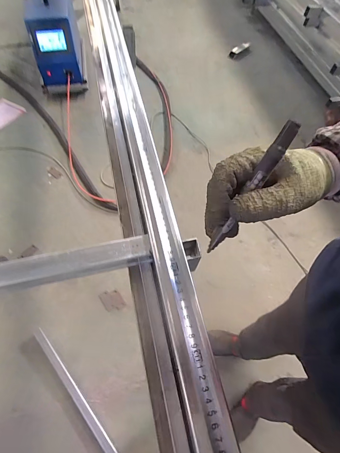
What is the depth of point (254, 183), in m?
0.246
